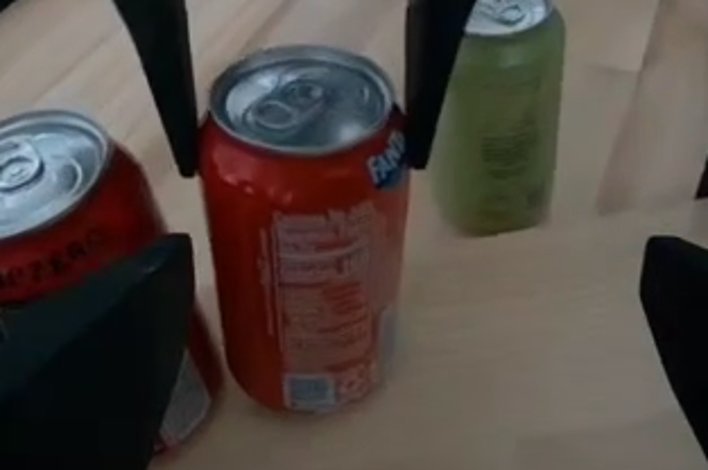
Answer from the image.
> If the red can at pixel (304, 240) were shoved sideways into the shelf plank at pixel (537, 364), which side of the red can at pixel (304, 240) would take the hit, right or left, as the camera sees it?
right
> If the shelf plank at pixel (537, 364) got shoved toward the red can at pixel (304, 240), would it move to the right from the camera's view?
no
